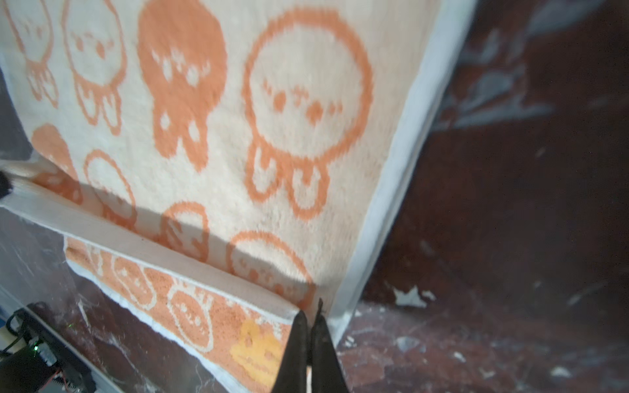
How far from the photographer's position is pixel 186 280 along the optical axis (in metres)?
0.12

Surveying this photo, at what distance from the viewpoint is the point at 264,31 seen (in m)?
0.07

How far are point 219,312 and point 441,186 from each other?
137mm

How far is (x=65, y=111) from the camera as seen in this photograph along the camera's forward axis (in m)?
0.14

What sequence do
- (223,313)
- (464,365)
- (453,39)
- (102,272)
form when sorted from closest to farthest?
(453,39) → (464,365) → (223,313) → (102,272)

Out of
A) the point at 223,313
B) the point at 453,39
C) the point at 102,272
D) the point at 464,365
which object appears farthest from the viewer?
the point at 102,272

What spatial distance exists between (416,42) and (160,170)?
4.90 inches

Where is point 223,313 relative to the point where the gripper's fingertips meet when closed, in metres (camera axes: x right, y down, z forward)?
(-0.050, 0.016, 0.042)

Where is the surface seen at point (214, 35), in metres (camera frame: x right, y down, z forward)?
(-0.034, -0.057, 0.083)

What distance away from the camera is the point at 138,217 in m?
0.14

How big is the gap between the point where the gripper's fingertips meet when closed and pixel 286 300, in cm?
1.8

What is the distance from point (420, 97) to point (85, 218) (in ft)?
0.68

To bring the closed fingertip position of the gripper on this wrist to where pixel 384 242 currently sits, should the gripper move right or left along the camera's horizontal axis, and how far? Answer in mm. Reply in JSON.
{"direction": "right", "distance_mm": 32}

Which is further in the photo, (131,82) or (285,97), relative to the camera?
(131,82)

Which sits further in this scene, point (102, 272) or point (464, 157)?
point (102, 272)

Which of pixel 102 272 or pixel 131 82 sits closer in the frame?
pixel 131 82

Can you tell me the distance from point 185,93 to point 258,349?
136mm

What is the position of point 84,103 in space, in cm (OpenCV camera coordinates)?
(-12.7, -5.1, 12.6)

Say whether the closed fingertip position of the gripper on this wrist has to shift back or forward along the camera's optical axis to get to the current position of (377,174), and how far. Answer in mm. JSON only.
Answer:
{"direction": "back", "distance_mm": 17}

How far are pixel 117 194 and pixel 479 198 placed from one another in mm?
189

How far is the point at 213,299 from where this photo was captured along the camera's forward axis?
13.5cm

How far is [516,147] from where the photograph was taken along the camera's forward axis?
6.4 cm

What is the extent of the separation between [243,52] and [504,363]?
5.75 inches

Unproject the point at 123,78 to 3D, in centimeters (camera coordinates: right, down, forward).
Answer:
(-8.9, -5.5, 10.8)

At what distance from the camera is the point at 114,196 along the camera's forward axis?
14.3cm

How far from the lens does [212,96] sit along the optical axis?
9.1 centimetres

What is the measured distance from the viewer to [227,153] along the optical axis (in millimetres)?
96
